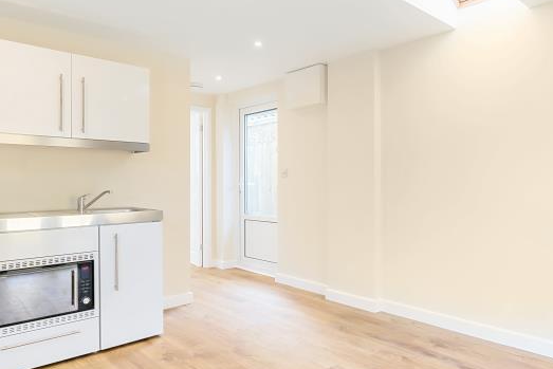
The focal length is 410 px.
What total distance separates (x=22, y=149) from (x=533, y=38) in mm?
3926

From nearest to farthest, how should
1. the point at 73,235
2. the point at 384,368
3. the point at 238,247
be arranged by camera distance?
1. the point at 384,368
2. the point at 73,235
3. the point at 238,247

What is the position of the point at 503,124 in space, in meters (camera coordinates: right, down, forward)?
(1.76, -0.47, 2.92)

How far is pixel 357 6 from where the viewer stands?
292 centimetres

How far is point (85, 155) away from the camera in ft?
12.3

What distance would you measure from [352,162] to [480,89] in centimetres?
144

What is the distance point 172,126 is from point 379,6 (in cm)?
226

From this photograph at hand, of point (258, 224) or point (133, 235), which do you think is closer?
point (133, 235)

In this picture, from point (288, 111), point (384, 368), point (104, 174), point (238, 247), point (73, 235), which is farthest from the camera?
point (238, 247)

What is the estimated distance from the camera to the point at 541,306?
2.69m

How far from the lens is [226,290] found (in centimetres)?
480

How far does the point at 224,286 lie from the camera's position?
5.00 meters

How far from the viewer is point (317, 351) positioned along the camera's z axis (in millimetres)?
2977

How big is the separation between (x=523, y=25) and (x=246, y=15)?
2.08 meters

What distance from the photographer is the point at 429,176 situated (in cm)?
347

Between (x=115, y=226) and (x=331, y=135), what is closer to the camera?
(x=115, y=226)

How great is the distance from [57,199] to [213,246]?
275 cm

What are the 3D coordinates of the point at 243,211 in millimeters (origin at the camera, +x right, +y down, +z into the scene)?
(-402, 386, 6014)

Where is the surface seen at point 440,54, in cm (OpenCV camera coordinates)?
(143, -113, 336)

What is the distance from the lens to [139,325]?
3346 millimetres

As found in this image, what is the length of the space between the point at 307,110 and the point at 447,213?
2.12 metres

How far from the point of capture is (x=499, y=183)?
2956mm

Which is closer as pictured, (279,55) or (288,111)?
(279,55)
